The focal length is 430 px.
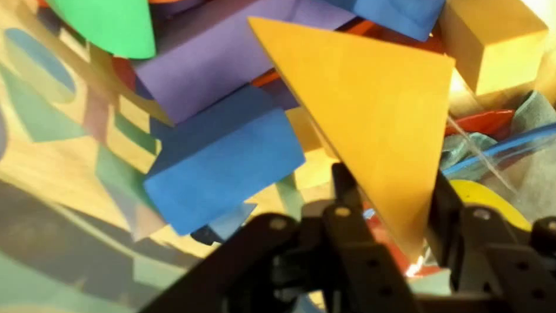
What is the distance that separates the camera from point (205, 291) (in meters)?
0.09

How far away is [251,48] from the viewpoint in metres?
0.23

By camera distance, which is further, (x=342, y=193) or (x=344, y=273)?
(x=342, y=193)

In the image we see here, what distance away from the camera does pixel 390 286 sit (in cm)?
8.8

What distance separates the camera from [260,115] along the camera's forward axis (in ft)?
0.69

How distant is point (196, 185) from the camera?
0.21 metres

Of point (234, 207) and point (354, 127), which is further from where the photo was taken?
point (234, 207)

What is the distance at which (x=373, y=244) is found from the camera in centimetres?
10.2

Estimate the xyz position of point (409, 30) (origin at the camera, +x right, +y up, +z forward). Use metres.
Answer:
(0.071, 0.068, 0.227)

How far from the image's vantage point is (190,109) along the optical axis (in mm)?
239

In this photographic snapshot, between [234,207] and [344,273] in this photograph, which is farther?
[234,207]

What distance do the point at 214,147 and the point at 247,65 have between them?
55 mm

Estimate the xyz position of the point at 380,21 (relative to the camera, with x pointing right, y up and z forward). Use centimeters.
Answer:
(5.3, 6.9, 21.6)

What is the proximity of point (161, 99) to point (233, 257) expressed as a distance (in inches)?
5.75

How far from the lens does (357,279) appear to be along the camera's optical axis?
0.09 m

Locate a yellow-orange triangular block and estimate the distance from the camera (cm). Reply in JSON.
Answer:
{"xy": [380, 105], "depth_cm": 14.9}

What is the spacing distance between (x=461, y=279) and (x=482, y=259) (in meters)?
0.02

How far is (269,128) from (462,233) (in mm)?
114
